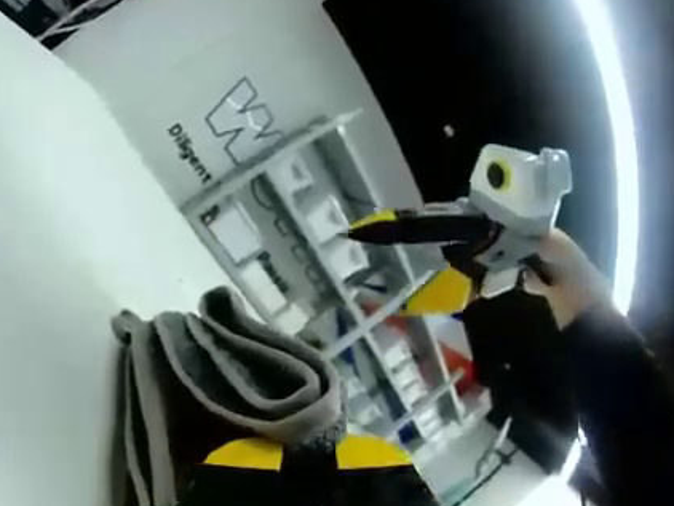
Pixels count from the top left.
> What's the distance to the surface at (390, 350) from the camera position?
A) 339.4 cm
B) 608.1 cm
A) 339.4 cm
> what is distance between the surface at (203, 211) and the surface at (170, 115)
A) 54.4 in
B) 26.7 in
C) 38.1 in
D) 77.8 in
C) 38.1 in
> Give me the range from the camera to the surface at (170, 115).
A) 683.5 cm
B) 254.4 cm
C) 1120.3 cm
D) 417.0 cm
B) 254.4 cm
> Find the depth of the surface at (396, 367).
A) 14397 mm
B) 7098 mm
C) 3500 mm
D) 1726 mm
C) 3500 mm
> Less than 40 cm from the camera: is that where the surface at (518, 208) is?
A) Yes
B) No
A) Yes
